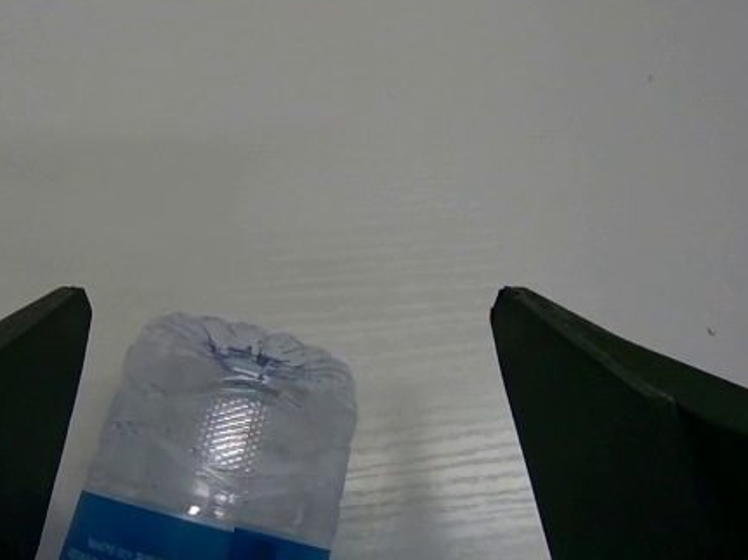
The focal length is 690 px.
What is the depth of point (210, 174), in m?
0.24
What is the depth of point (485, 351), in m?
0.22
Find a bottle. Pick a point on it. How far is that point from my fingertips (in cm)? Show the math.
Where the fingertips would meet: at (289, 307), depth ≈ 14.9 cm
Bottle: at (207, 515), depth ≈ 14.3 cm
Ahead = object depth − fingertip depth = 14.3 − 14.9 = -0.6 cm
Right of the fingertips ≈ -1.7 cm
Down from the fingertips ≈ 4.3 cm
Distance = √(ahead² + right² + down²) = √((-0.6)² + (-1.7)² + 4.3²) = 4.7 cm
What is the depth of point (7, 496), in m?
0.11
